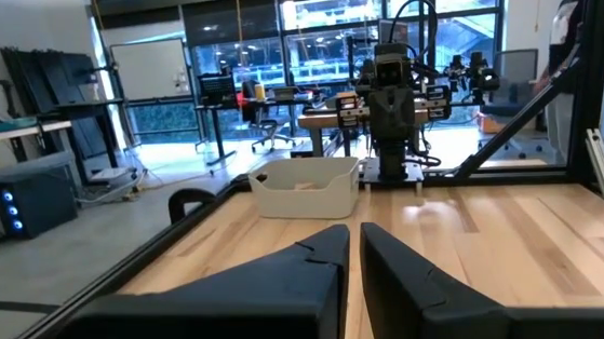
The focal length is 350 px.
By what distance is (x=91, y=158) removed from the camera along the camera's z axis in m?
4.106

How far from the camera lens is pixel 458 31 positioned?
12.835 feet

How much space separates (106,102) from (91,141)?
1.610 ft

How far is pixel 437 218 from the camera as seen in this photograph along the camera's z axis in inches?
23.00

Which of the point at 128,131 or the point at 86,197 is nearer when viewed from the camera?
the point at 86,197

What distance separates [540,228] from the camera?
0.511 m

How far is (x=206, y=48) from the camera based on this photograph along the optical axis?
14.915ft

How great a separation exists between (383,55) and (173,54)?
449.1 centimetres

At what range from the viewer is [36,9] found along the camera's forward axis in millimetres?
4064

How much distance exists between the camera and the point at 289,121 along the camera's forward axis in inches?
177.33

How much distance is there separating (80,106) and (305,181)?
386.1cm

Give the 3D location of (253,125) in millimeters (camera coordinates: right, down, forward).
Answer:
(-632, -572, 4656)

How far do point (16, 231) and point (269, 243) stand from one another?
3.208 m

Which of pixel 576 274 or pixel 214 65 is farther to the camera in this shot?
pixel 214 65

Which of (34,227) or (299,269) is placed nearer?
(299,269)

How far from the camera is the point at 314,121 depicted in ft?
6.755

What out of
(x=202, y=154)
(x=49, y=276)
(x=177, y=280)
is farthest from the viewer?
(x=202, y=154)

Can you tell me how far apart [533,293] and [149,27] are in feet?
16.968

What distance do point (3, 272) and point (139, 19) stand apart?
3.448 meters

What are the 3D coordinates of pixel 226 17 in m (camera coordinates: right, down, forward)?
(-0.934, -1.884, 4.432)

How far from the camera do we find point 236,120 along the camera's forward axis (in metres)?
4.722

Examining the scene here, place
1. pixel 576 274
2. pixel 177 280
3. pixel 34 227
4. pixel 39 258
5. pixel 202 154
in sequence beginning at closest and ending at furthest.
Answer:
pixel 576 274
pixel 177 280
pixel 39 258
pixel 34 227
pixel 202 154

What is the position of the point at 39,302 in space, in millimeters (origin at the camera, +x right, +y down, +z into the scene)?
(-1423, 725, 1935)
